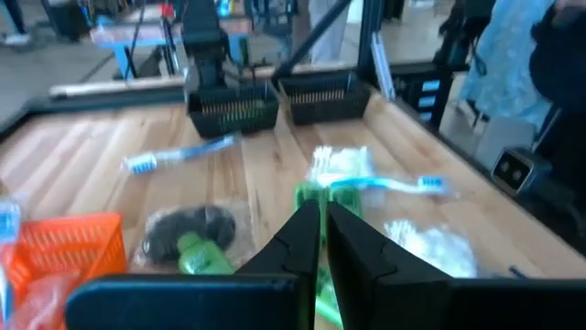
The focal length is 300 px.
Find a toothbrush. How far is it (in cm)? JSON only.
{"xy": [141, 164], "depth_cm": 42.7}
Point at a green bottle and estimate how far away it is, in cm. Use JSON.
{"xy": [202, 260], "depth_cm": 26.7}
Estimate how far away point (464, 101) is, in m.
2.488
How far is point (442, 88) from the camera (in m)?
0.748
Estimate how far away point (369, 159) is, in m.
0.401
